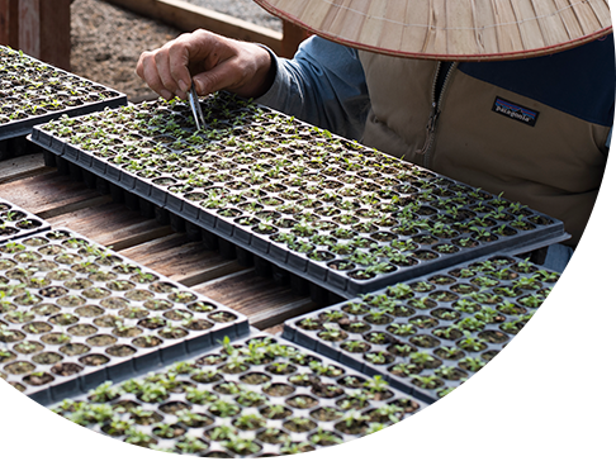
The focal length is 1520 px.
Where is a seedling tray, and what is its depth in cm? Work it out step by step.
Location: (294, 193)
Opposite edges: (36, 128), (560, 238)
Size in the image = √((560 − 36)² + (238 − 128)²) = 535 px
True size ≈ 50.0 cm
Distance from the camera = focal length × true size ÷ size in the image = 1520 × 50.0 ÷ 535 = 142.1 cm
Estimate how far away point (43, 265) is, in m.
1.305
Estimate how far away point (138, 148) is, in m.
1.482
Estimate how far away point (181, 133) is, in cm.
152.2
